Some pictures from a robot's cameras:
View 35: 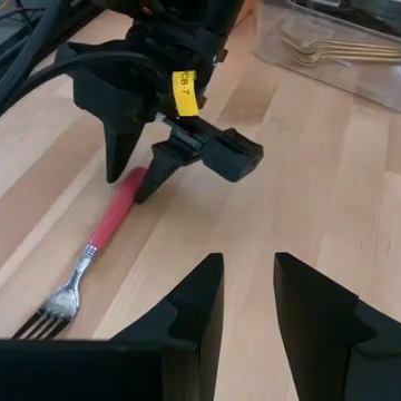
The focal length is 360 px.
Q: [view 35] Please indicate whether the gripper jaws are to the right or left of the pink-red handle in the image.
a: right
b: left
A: a: right
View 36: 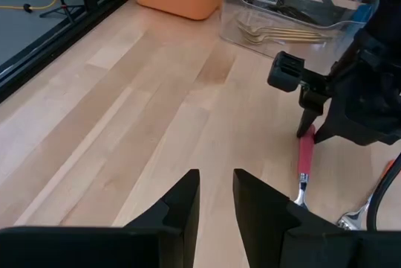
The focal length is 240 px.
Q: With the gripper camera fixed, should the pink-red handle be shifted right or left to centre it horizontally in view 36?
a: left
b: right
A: a: left
